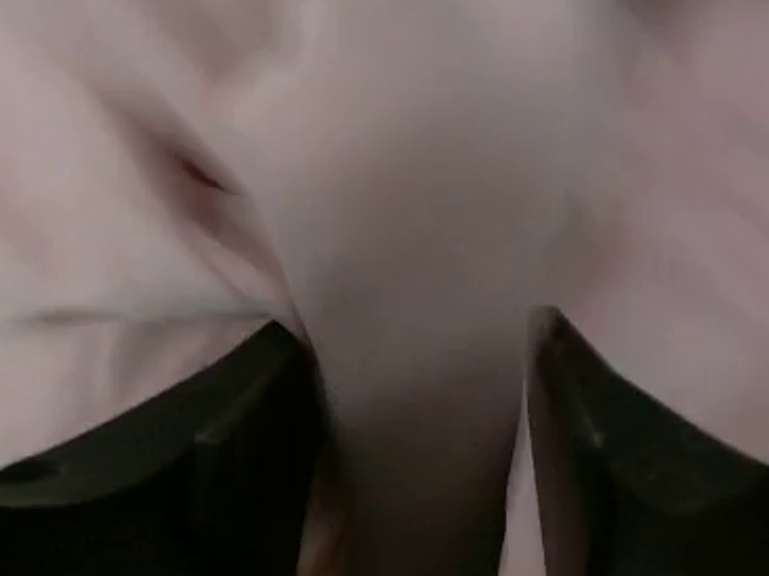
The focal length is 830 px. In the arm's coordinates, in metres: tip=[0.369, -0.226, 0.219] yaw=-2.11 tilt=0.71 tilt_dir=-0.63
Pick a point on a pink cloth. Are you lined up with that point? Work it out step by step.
Pink cloth: pixel (713, 32)
Where the gripper would land if it went straight down: (423, 321)
Gap right in the picture: about 0.056 m
Gap up in the picture: about 0.051 m
Picture right, in the arm's axes = (cos(yaw), sin(yaw)) = (cos(-2.11), sin(-2.11)) = (-0.513, -0.858)
Picture up, in the arm's axes = (-sin(yaw), cos(yaw)) = (0.858, -0.513)
Move = gap right * picture right + gap up * picture up = 0.056 * (-0.513, -0.858) + 0.051 * (0.858, -0.513) = (0.015, -0.074) m
New position = tip + move = (0.369, -0.226) + (0.015, -0.074) = (0.384, -0.300) m
Length of the move = sqrt(0.015^2 + (-0.074)^2) = 0.076 m
Lined up (within 0.02 m)? 0.076 >= 0.02, so no
